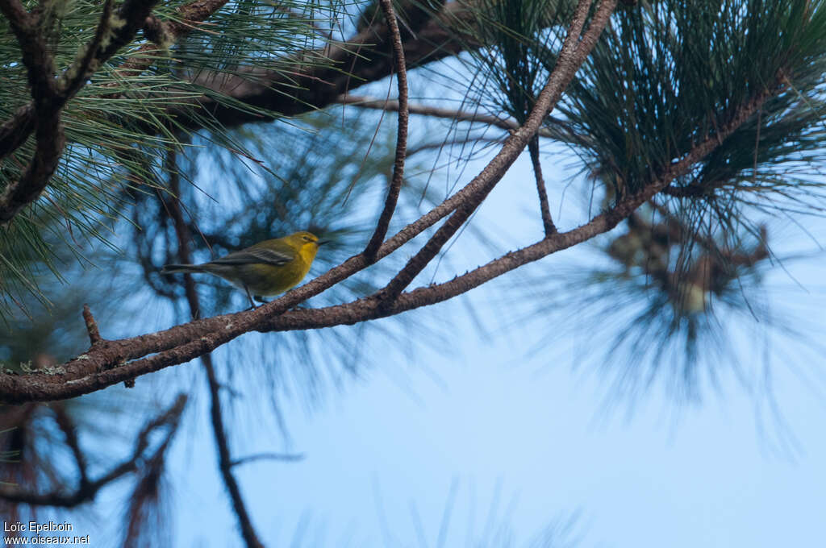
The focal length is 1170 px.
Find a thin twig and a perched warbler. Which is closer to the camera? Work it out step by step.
Thin twig: at (541, 185), depth: about 73.7 cm
Perched warbler: at (261, 265), depth: about 95.2 cm
Compare the depths: 73.7 < 95.2
Closer to the camera: thin twig
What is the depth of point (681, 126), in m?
0.77
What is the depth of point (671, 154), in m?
0.78
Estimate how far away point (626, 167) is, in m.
0.77
